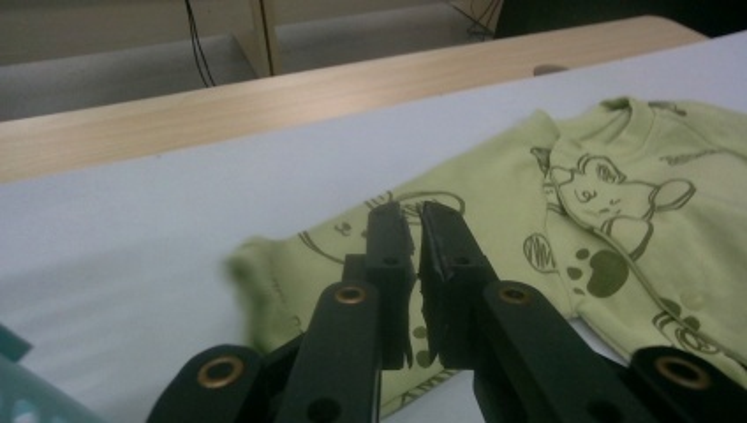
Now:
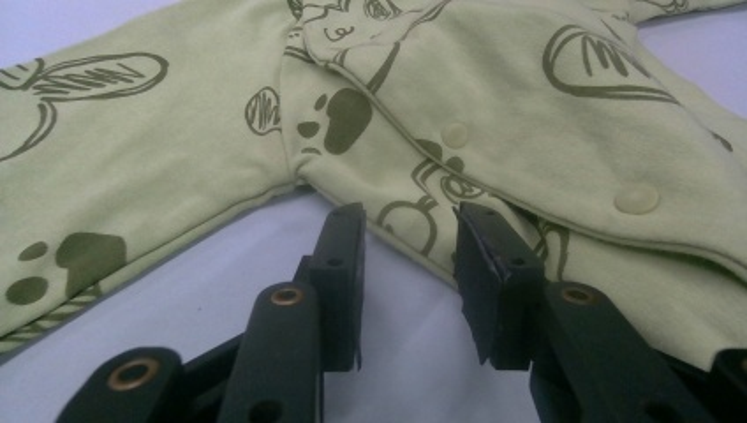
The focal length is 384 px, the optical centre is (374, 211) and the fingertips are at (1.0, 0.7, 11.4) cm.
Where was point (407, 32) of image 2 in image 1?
[652, 211]
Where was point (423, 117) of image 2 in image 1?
[668, 282]
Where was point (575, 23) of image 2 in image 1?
out of view
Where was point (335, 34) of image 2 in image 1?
[582, 196]
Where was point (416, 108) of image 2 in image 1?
[664, 275]
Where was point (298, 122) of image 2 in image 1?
[566, 266]
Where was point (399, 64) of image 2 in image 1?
[654, 241]
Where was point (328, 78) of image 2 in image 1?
[586, 236]
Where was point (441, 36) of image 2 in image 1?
[687, 224]
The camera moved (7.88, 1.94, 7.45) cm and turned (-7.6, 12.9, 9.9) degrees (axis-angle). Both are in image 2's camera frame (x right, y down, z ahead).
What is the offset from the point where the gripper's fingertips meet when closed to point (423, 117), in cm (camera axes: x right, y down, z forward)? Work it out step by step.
Match in image 1: (668, 282)
Lens distortion: small
Corrected for the turn = (668, 282) rotated by (7.6, -12.9, -9.9) degrees = (551, 187)
Shift in x = 551 − 423 = 128 px
Pixels from centre = 551 − 374 = 177 px
Depth = (focal length × move right − pixels from centre × move ahead) ÷ shift = (384 × 7.88 − 177 × 7.45) ÷ 128 = (3025.92 − 1318.65) ÷ 128 = 1707.27 ÷ 128 = 13.3 cm
Right of the camera = (x − centre x) × depth ÷ focal length = (423 − 374) × 13.3 ÷ 384 = 1.7 cm
Down from the camera = (y − centre y) × depth ÷ focal length = (117 − 211) × 13.3 ÷ 384 = -3.3 cm
From the fingertips = (right, down, depth) − fingertips = (1.7, -3.3, 13.3) − (1.0, 0.7, 11.4) = (0.7, -4.0, 1.9) cm
If I closed now, would that point be between the fingertips? no
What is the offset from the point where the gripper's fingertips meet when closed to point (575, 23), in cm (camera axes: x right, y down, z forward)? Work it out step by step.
Match in image 1: out of view, so can't triangulate
Estimated depth ≈ 12.1 cm
Right of the camera = (x − centre x) × depth ÷ focal length = (575 − 374) × 12.1 ÷ 384 = 6.3 cm
Down from the camera = (y − centre y) × depth ÷ focal length = (23 − 211) × 12.1 ÷ 384 = -5.9 cm
From the fingertips = (right, down, depth) − fingertips = (6.3, -5.9, 12.1) − (1.0, 0.7, 11.4) = (5.3, -6.6, 0.7) cm
If I closed now, would that point be between the fingertips? no
